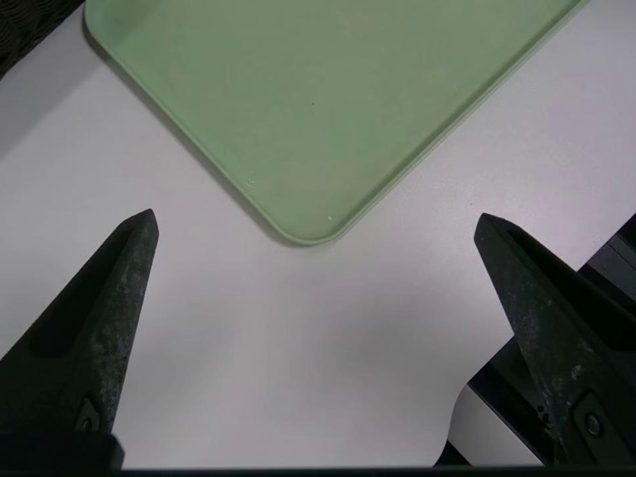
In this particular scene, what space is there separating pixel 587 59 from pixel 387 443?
330 millimetres

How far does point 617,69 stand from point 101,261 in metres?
0.404

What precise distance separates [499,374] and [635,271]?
0.165 metres

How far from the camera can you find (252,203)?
1.024ft

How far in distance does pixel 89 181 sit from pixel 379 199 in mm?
221

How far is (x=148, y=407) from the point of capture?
29.9 centimetres

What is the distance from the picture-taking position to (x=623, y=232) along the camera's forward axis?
0.436 metres

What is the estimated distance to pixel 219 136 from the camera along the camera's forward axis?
1.052 ft

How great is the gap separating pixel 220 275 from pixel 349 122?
0.497 feet

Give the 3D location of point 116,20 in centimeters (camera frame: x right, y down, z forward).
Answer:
(-15.8, -17.1, 32.2)

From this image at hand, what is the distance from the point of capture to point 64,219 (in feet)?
1.008

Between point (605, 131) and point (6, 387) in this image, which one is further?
point (605, 131)

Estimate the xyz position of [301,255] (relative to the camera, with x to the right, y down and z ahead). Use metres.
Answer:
(-0.013, 0.013, 0.318)

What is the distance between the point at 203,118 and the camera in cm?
32.1

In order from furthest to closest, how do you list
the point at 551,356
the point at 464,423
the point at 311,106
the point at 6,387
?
1. the point at 464,423
2. the point at 311,106
3. the point at 551,356
4. the point at 6,387

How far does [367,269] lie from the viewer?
32.1 cm

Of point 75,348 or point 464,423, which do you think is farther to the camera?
point 464,423

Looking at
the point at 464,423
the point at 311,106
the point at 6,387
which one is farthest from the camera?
the point at 464,423

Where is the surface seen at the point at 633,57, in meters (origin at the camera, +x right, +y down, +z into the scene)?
(0.244, -0.140, 0.352)

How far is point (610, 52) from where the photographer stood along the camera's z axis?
35.1 centimetres

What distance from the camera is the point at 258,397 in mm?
306

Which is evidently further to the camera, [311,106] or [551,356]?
[311,106]

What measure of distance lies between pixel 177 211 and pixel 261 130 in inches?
3.47
